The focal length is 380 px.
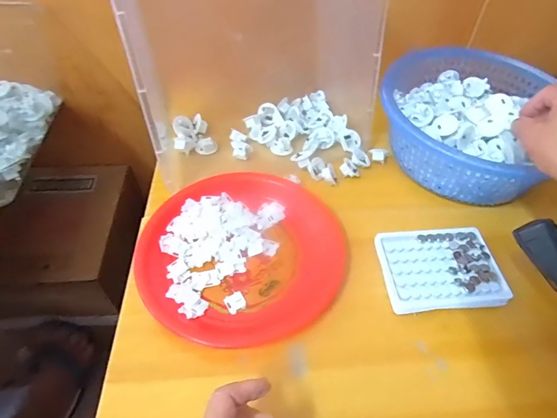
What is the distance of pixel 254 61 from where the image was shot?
0.627 meters

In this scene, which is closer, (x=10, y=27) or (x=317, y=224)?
(x=317, y=224)

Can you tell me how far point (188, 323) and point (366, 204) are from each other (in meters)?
0.287

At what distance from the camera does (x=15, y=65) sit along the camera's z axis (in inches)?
26.87

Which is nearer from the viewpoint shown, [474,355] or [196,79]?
[474,355]

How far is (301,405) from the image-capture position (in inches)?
14.01

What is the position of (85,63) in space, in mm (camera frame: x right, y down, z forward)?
(-328, -247, 663)

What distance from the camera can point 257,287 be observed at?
1.410ft

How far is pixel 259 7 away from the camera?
23.10 inches

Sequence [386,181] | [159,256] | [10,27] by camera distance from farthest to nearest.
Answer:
1. [10,27]
2. [386,181]
3. [159,256]

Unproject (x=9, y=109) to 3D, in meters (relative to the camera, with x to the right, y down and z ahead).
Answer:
(-0.392, -0.145, 0.574)

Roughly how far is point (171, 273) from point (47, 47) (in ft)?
1.520

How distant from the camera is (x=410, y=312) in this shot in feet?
1.305

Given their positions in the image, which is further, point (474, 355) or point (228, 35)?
point (228, 35)

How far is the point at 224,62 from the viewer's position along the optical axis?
24.60 inches

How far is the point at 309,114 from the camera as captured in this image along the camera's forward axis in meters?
0.613

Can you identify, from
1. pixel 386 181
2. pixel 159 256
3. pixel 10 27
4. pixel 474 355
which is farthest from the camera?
pixel 10 27

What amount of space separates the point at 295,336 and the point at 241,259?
0.110 metres

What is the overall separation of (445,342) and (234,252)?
0.828 feet

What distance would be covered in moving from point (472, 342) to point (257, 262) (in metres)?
0.251

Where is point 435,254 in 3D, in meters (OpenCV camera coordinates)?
(0.186, 0.054, 0.438)

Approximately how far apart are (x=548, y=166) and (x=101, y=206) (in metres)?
0.743

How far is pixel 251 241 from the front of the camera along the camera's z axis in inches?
18.32
